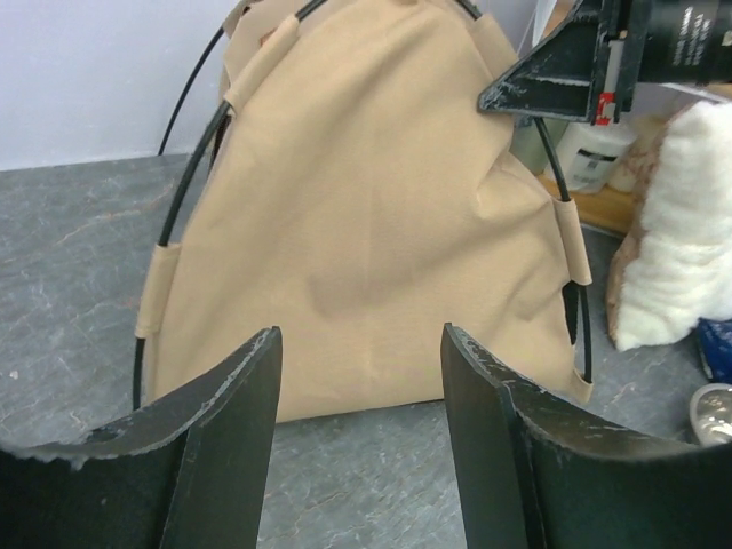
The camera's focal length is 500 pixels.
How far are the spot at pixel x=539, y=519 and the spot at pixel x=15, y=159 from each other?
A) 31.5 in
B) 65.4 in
A
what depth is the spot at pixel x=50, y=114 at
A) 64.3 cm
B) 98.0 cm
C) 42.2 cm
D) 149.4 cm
A
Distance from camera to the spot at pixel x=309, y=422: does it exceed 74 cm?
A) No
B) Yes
A
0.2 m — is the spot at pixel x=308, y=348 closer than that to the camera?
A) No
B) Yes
A
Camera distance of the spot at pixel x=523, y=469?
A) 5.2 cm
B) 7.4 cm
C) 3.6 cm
B
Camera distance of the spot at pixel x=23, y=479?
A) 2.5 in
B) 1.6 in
B
